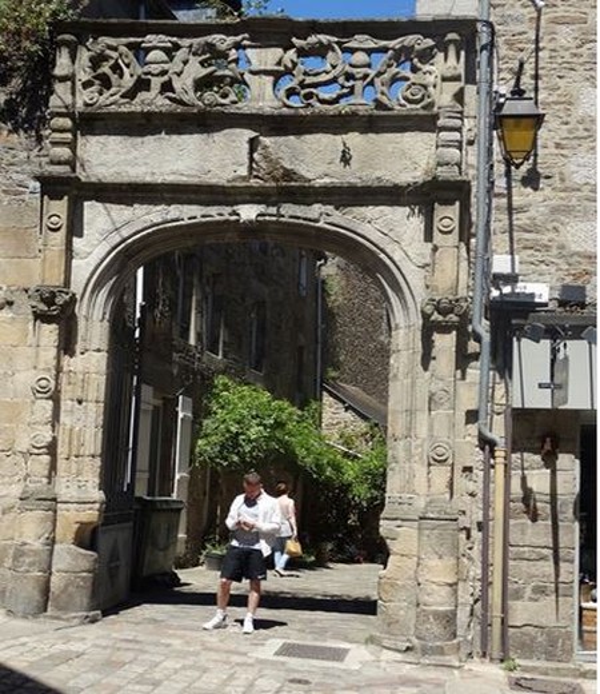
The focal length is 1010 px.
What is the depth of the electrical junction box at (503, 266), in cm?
803.9
